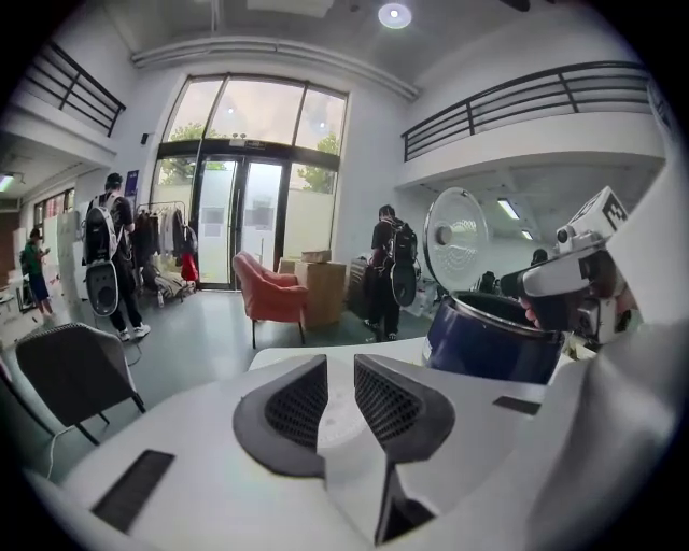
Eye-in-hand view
the spot at (245, 243) range from camera: 8.4 ft
the spot at (329, 241) distance from lens: 10.1 ft
camera depth of the spot at (346, 152): 8.3 ft
foreground pick, the spot at (275, 168) vs the spot at (457, 234): The spot at (457, 234)
depth of the spot at (273, 234): 8.9 ft
the spot at (269, 138) distance to camera: 7.3 ft
